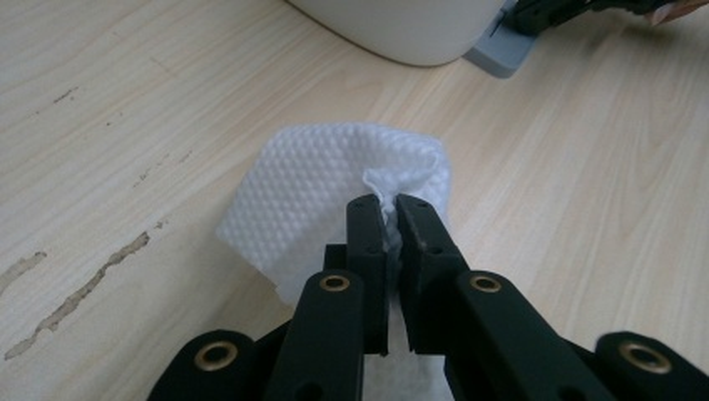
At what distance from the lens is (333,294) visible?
6.8cm

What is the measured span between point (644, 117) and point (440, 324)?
269 mm

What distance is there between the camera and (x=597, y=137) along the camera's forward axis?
0.779 feet

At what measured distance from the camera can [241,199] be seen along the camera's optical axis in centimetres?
16.1

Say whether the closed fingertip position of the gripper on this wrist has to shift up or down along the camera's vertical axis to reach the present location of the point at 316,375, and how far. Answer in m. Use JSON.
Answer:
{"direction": "down", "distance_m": 0.017}

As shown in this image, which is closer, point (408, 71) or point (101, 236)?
point (101, 236)

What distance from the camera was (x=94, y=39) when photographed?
0.188 m

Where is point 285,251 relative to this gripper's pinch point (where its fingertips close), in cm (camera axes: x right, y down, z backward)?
(-3.8, 1.3, -3.5)

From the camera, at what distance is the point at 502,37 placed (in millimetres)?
240

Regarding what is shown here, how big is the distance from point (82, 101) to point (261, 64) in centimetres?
8.9

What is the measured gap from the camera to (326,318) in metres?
0.062

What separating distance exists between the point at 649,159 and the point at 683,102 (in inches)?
2.99

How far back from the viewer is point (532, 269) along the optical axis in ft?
0.614

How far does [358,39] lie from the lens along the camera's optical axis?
0.217 metres

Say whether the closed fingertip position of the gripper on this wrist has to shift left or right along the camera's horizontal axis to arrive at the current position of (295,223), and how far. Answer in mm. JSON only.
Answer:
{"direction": "left", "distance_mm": 34}

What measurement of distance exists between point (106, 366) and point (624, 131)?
0.317 metres

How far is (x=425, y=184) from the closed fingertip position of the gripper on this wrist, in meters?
0.031

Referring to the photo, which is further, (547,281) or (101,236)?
(547,281)

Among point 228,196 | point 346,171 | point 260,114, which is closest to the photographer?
point 346,171

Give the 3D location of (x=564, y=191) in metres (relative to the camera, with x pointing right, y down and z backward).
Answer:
(0.124, -0.006, -0.213)

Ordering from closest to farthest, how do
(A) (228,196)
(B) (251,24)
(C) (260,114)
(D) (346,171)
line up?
(D) (346,171), (A) (228,196), (C) (260,114), (B) (251,24)

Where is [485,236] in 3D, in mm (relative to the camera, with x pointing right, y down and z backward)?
(69, 19, -190)

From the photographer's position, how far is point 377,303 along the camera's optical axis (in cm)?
8.1

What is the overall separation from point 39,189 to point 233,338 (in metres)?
0.149

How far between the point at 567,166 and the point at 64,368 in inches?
10.46

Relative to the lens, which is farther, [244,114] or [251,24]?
[251,24]

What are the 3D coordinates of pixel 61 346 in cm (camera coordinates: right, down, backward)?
(-10.8, 5.4, -13.3)
